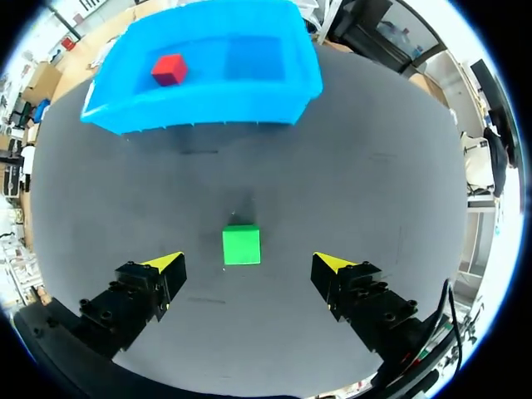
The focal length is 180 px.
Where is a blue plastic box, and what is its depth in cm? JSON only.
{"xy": [248, 51], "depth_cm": 17.0}
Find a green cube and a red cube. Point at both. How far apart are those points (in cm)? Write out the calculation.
Green cube: at (241, 240), depth: about 13.5 cm
Red cube: at (169, 71), depth: about 13.8 cm
Difference in the image plane: about 18.8 cm
Depth difference = 13.8 - 13.5 = 0.3 cm
Distance = sqrt(difference in the image plane^2 + depth difference^2) = sqrt(18.8^2 + 0.3^2) = 18.8 cm
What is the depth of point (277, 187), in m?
0.165
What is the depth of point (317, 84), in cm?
9.9
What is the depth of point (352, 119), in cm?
17.2
